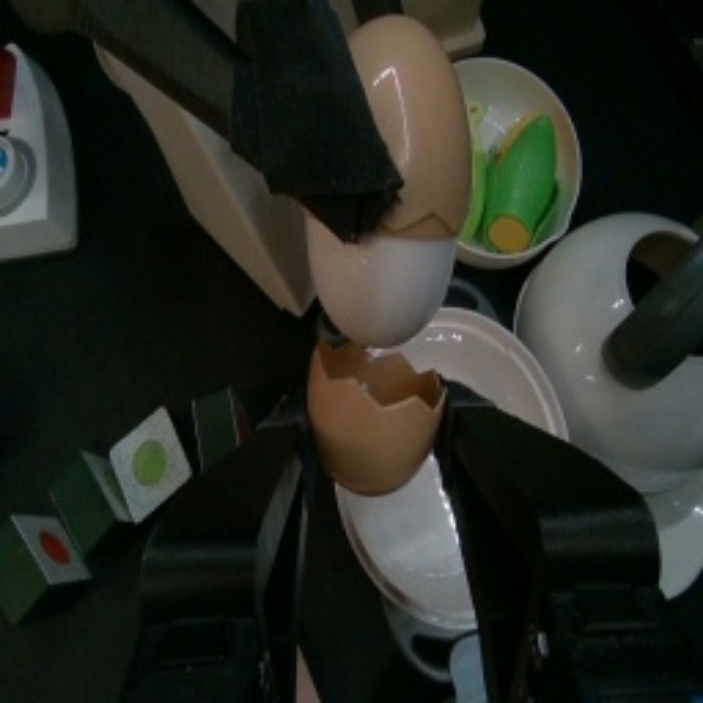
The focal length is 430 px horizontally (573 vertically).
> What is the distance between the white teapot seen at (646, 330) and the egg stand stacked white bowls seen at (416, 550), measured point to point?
That's roughly 14.0 centimetres.
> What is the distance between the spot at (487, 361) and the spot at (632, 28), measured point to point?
That's roughly 26.5 centimetres.
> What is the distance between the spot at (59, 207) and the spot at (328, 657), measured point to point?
That's roughly 26.9 centimetres.
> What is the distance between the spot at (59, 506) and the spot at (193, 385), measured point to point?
That's roughly 8.4 centimetres.
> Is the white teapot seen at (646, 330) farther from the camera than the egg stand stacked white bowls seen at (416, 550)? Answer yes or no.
No.
